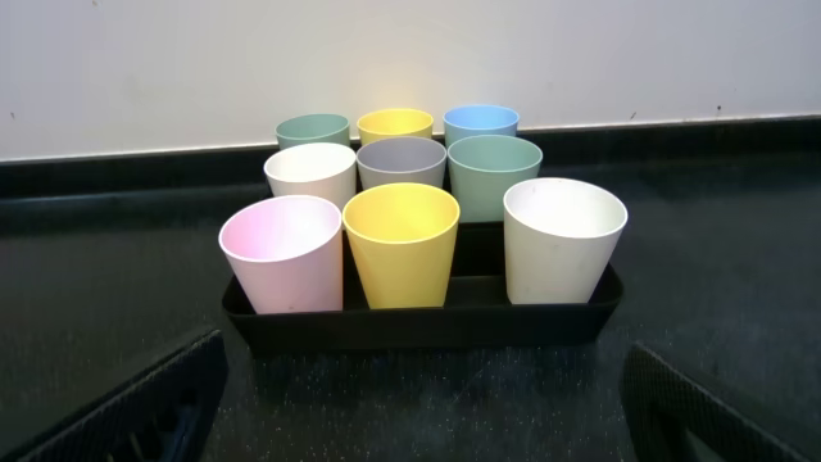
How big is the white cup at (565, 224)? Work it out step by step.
Actual size ≈ 8.6 cm
Edges: (565, 179), (565, 302)
Apparent size = 302 - 179 = 123 px
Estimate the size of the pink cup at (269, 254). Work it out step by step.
Actual size ≈ 6.7 cm
Edges: (227, 257), (341, 251)
Apparent size = √((341 - 227)² + (257 - 251)²) = 114 px
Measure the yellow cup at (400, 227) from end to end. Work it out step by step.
Actual size ≈ 8.7 cm
Edges: (399, 183), (404, 306)
Apparent size = √((404 - 399)² + (306 - 183)²) = 123 px
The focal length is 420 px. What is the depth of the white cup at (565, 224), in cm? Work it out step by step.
Distance = focal length · actual size / apparent size = 420 · 8.6 / 123 = 29.4 cm
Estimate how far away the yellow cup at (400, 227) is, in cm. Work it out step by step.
Distance = focal length · actual size / apparent size = 420 · 8.7 / 123 = 29.7 cm
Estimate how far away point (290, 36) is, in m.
0.445
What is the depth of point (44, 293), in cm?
36.4
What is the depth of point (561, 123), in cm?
51.6
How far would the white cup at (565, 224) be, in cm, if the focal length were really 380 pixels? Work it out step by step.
Distance = focal length · actual size / apparent size = 380 · 8.6 / 123 = 26.6 cm
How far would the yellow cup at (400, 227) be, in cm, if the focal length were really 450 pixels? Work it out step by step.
Distance = focal length · actual size / apparent size = 450 · 8.7 / 123 = 31.8 cm
